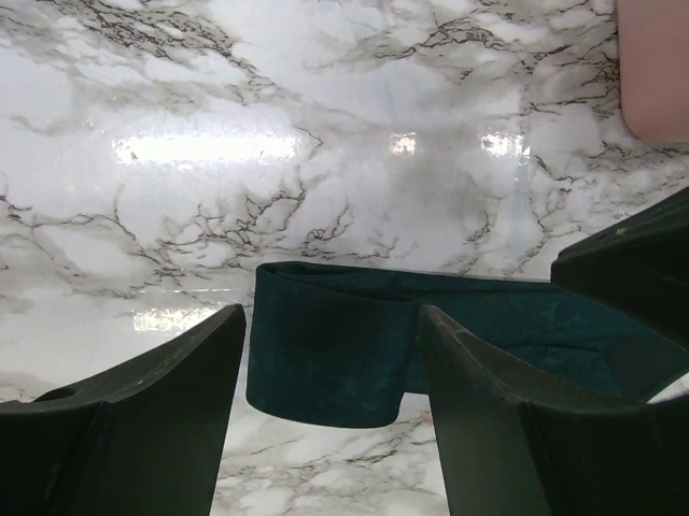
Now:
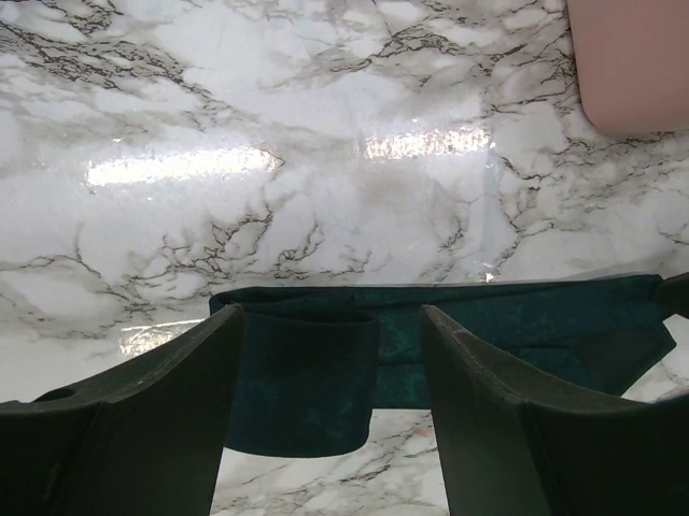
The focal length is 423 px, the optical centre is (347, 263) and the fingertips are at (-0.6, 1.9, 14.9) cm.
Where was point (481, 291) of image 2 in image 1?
[515, 286]
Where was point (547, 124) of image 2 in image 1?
[584, 126]
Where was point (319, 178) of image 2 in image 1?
[353, 162]
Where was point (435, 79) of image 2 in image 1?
[477, 72]
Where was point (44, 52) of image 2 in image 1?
[102, 17]
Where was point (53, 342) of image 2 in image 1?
[85, 298]
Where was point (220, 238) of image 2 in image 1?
[252, 211]
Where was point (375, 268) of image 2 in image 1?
[400, 254]
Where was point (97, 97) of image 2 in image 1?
[148, 64]
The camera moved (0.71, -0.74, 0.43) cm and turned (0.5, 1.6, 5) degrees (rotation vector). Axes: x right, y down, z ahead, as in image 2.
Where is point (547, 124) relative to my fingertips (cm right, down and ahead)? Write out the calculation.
In image 1: (584, 126)
Lens distortion: small
Without the rotation = (584, 126) rotated by (-0.5, -1.6, -5) degrees = (556, 113)
Parallax in y = 113 − 124 = -11 px
Pixels from centre = 113 − 263 = -150 px
Depth = (focal length × move down − pixels from centre × move ahead) ÷ parallax = (423 × (-0.74) − (-150) × 0.43) ÷ (-11) = (-313.02 − (-64.5)) ÷ (-11) = -248.52 ÷ (-11) = 22.6 cm
Right of the camera ≈ 10.8 cm
Down from the camera ≈ -7.5 cm
Offset = (right, down, depth) − fingertips = (10.8, -7.5, 22.6) − (-0.6, 1.9, 14.9) = (11.4, -9.4, 7.7) cm
Between the fingers? no
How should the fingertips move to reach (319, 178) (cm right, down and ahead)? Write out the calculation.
In image 1: (353, 162)
Lens distortion: small
Without the rotation = (353, 162) rotated by (-0.5, -1.6, -5) degrees = (333, 166)
Parallax in x = 333 − 319 = 14 px
Pixels from centre = 333 − 347 = -14 px
Depth = (focal length × move right − pixels from centre × move ahead) ÷ parallax = (423 × 0.71 − (-14) × 0.43) ÷ 14 = (300.33 − (-6.02)) ÷ 14 = 306.35 ÷ 14 = 21.9 cm
Right of the camera = (x − centre x) × depth ÷ focal length = (319 − 347) × 21.9 ÷ 423 = -1.4 cm
Down from the camera = (y − centre y) × depth ÷ focal length = (178 − 263) × 21.9 ÷ 423 = -4.4 cm
Offset = (right, down, depth) − fingertips = (-1.4, -4.4, 21.9) − (-0.6, 1.9, 14.9) = (-0.8, -6.3, 7.0) cm
Between the fingers? no
